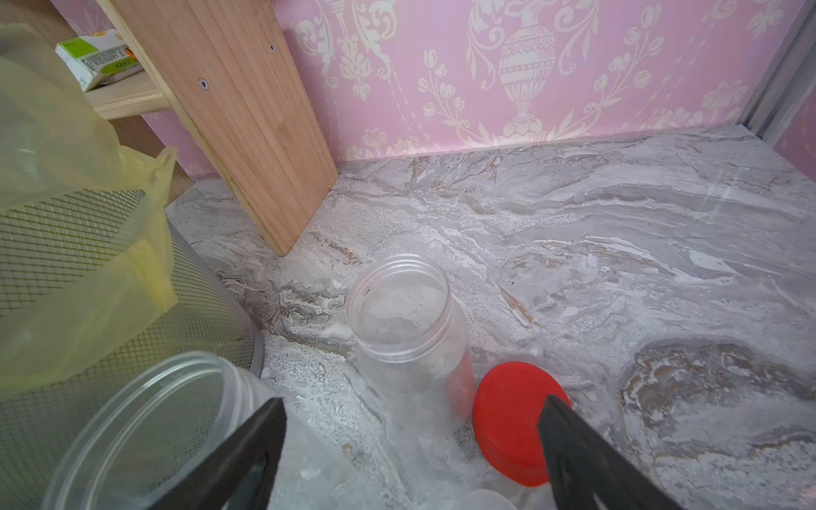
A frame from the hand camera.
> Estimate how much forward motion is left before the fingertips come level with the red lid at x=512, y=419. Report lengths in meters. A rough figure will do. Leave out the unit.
0.07
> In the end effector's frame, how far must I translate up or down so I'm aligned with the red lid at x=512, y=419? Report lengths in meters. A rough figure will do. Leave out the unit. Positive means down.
0.10
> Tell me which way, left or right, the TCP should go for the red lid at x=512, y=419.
right
